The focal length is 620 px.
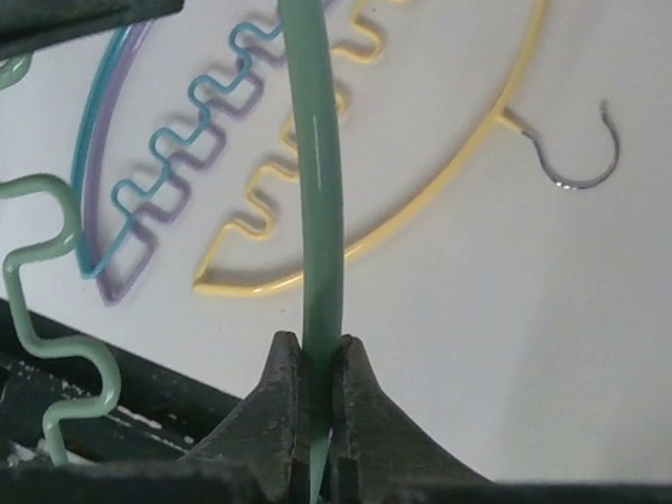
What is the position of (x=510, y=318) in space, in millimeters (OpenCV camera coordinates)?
(112, 43, 394)

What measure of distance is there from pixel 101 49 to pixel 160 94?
0.067 m

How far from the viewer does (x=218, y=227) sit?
17.68 inches

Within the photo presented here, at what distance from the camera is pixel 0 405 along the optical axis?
476 millimetres

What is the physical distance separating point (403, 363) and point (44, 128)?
0.340m

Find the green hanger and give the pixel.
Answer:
(315, 147)

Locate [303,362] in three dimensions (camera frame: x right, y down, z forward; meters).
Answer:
(-0.006, 0.022, 0.123)

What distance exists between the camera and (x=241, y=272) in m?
0.442

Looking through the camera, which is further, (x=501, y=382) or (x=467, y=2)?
(x=467, y=2)

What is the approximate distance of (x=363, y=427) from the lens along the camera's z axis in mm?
88

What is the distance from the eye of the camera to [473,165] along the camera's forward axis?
40.8 centimetres

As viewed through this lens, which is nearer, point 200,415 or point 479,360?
point 479,360

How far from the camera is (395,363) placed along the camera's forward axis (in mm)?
410

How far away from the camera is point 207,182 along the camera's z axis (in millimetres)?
454

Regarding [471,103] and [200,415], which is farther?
[200,415]

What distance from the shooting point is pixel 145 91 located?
0.474 meters

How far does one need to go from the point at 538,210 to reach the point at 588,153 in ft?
0.153
